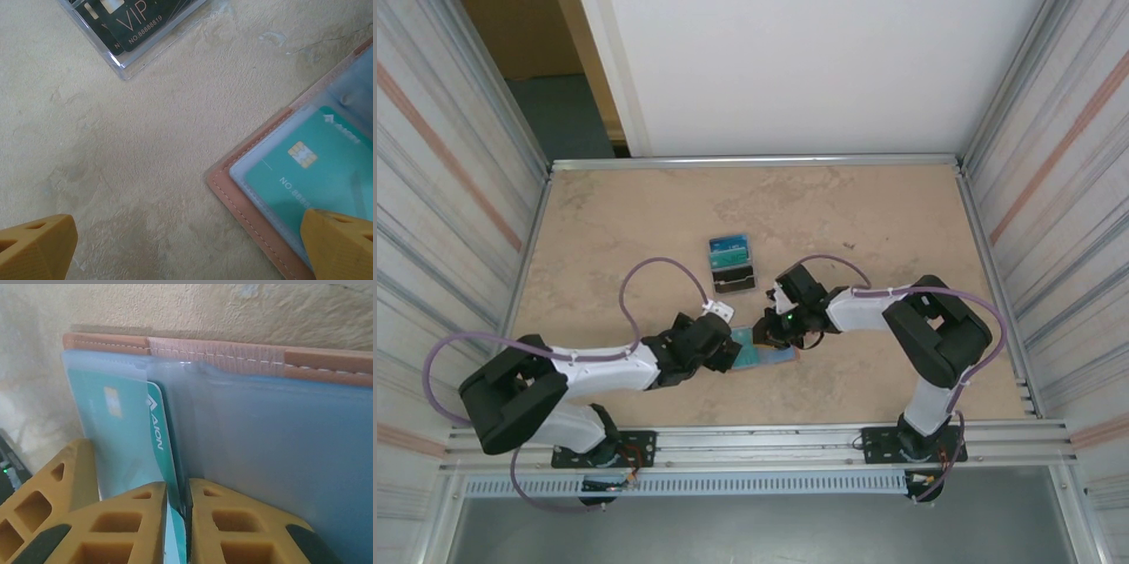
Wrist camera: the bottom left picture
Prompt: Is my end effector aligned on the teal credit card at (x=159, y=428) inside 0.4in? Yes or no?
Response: no

